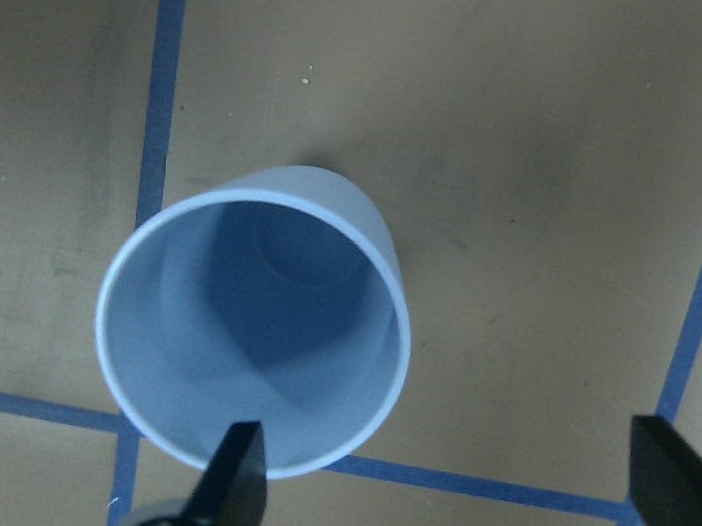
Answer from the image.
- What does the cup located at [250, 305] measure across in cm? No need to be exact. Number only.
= 8
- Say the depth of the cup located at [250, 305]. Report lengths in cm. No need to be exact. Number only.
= 23
